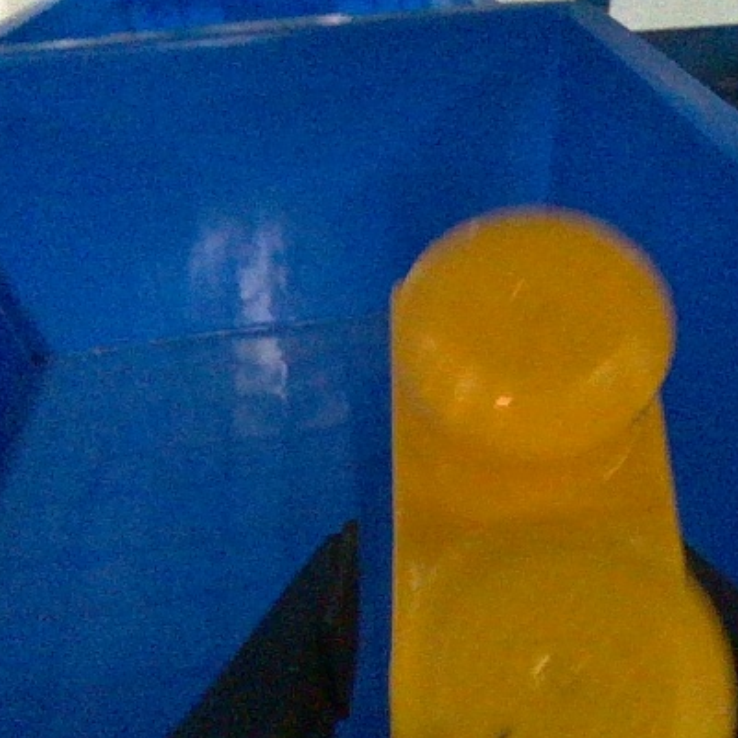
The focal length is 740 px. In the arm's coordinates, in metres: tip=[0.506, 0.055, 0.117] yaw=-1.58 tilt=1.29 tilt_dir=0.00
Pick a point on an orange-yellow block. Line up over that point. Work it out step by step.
Orange-yellow block: pixel (532, 545)
Where the gripper would land: (491, 562)
Offset right in the image ~ 0.004 m
Offset up in the image ~ -0.013 m (as if seen from straight overhead; perspective puts the point's pixel above the landing spot)
Image right, in the arm's axes = (cos(yaw), sin(yaw)) = (cos(-1.58), sin(-1.58)) = (-0.009, -1.000)
Image up, in the arm's axes = (-sin(yaw), cos(yaw)) = (1.000, -0.009)
Move = offset right * image right + offset up * image up = 0.004 * (-0.009, -1.000) + (-0.013) * (1.000, -0.009) = (-0.013, -0.004) m
Goal = tip + move = (0.506, 0.055) + (-0.013, -0.004) = (0.493, 0.051) m
Length of the move = sqrt((-0.013)**2 + (-0.004)**2) = 0.014 m
Lined up before the move (within 0.02 m)? 0.014 < 0.02, so yes
